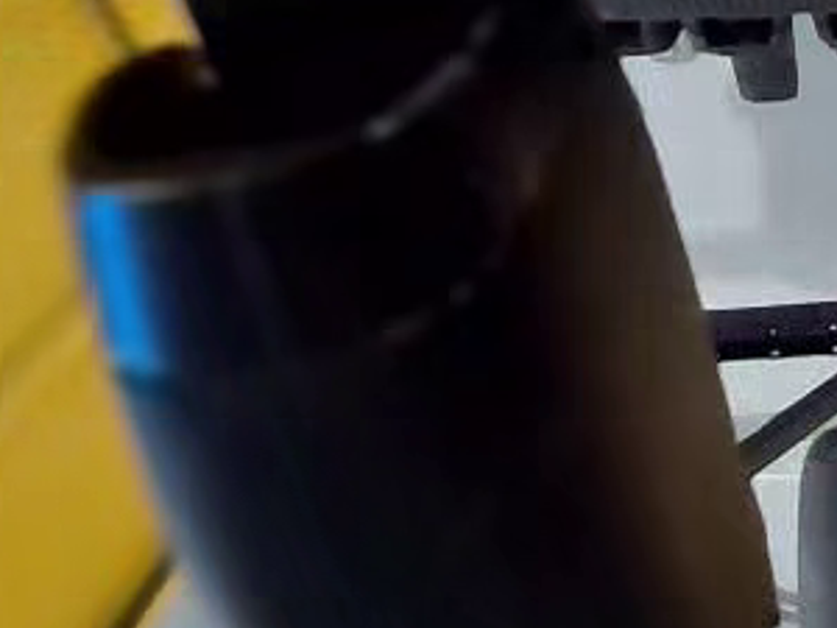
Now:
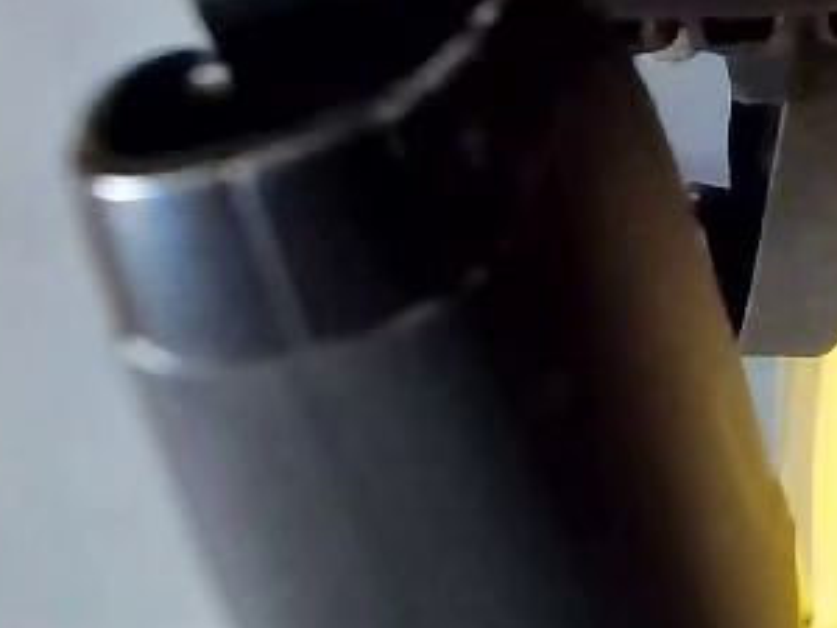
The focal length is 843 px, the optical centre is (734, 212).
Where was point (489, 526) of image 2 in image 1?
on the gripper
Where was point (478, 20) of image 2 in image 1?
on the gripper
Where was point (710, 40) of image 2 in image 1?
on the gripper
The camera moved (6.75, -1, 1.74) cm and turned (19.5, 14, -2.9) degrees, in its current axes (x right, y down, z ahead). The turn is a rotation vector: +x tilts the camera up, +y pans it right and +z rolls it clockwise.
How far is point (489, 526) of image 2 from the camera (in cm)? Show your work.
Match in image 1: it moves with the camera, so can't triangulate
Estimated depth ~ 4.8 cm
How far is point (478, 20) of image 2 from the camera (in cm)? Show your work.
Match in image 1: it moves with the camera, so can't triangulate
Estimated depth ~ 4.8 cm
